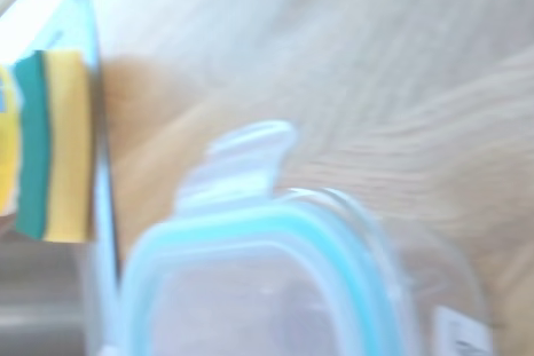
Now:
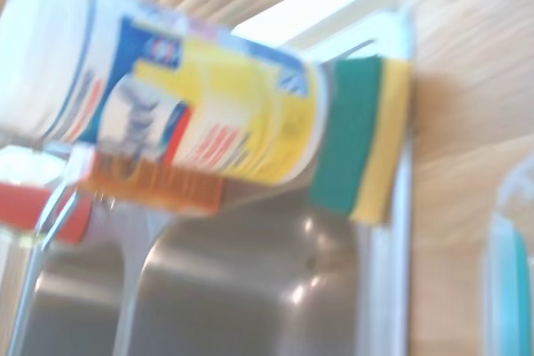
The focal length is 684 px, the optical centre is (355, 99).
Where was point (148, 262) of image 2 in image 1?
out of view
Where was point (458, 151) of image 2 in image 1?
[144, 140]
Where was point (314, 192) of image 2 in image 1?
[15, 220]
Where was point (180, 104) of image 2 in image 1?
out of view
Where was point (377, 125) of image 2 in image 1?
[53, 131]
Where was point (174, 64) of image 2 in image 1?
out of view
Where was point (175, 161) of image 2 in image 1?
out of view
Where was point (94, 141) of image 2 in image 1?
out of view
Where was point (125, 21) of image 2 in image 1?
out of view
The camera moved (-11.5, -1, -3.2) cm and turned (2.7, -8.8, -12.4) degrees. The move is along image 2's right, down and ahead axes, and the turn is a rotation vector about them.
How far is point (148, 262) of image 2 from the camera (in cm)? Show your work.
Match in image 1: out of view, so can't triangulate
Depth by eye ≈ 68.9 cm
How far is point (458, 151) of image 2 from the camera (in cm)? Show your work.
Match in image 1: (144, 140)
Lens distortion: small
With the camera's turn undone = (144, 140) rotated by (-2.7, 8.8, 12.4) degrees = (246, 137)
Disparity in x = 246 − 458 = -212 px
Pixels from centre = 246 − 355 = -109 px
Depth = (focal length × move right − pixels from centre × move ahead) ÷ disparity = (684 × (-11.5) − (-109) × (-3.2)) ÷ (-212) = (-7866 − 348.8) ÷ (-212) = -8214.8 ÷ (-212) = 38.7 cm
